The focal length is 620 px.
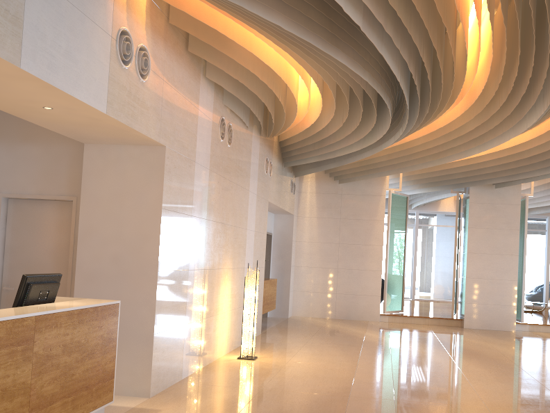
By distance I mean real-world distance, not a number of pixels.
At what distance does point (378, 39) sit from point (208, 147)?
9.87 ft

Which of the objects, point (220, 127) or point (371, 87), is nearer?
point (371, 87)

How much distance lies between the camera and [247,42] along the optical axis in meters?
7.34

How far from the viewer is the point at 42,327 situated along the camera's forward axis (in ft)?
14.1

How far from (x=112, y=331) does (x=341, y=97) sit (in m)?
6.39

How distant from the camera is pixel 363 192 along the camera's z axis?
1594 cm

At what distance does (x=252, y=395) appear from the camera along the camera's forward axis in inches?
260

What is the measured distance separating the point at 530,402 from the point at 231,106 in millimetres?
5534

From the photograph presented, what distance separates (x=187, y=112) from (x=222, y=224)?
218 cm

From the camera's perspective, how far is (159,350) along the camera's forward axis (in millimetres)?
6536

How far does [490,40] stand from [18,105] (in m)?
5.48

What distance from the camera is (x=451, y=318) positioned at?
15.3m

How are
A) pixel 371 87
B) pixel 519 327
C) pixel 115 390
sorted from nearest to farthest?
pixel 115 390 → pixel 371 87 → pixel 519 327

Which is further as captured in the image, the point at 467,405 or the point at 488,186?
the point at 488,186

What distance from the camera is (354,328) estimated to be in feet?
45.0

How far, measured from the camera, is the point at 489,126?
948cm

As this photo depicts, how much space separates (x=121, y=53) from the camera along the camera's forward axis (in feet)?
17.7

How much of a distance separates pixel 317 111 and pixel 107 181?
4.97m

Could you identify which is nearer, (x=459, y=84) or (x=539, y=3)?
(x=539, y=3)

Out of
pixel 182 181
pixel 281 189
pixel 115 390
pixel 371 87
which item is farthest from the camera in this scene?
pixel 281 189

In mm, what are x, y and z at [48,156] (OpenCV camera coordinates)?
(-2489, -541, 6967)

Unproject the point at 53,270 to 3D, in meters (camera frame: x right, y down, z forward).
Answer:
(-2.45, 0.72, 6.95)

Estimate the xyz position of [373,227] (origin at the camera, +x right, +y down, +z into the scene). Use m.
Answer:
(2.56, 0.55, 15.80)
